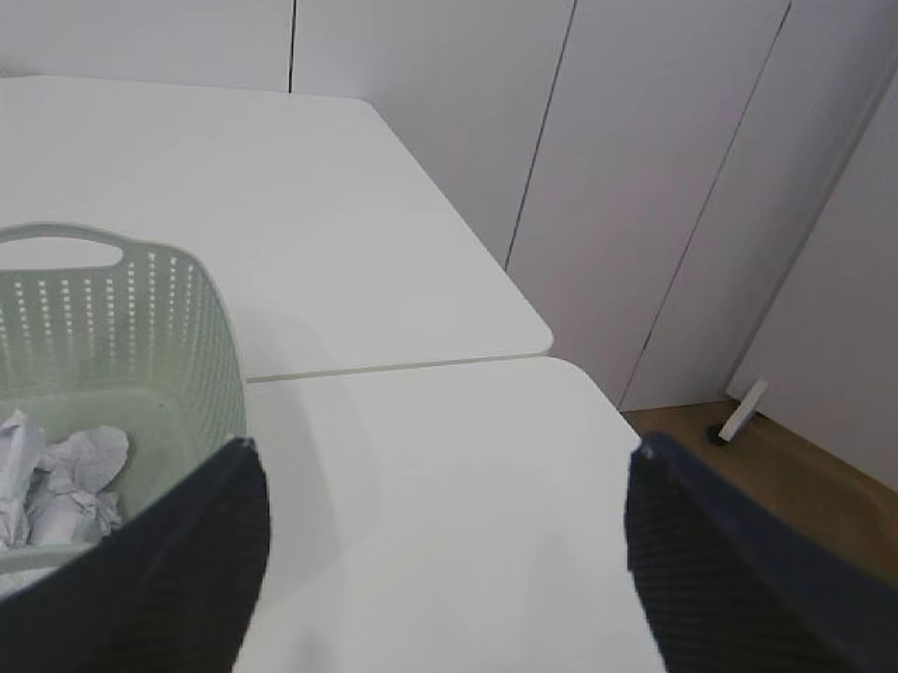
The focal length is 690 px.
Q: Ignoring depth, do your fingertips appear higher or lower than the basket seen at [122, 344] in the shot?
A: The fingertips are lower in the shot.
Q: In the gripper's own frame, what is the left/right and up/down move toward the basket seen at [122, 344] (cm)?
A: It's 18.2cm to the left and 11.1cm down.
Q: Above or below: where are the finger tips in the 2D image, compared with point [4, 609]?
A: In the 2D image, the finger tips are above point [4, 609].
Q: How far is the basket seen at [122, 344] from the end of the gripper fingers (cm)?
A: About 33.7cm from the basket.
